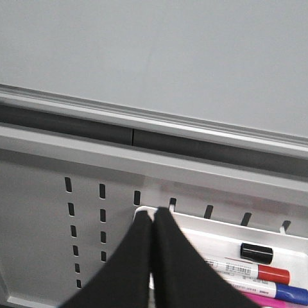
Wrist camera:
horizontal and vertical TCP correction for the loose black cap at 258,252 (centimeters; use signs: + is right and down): (11.2, 15.1)
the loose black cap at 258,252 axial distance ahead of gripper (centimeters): 17.5
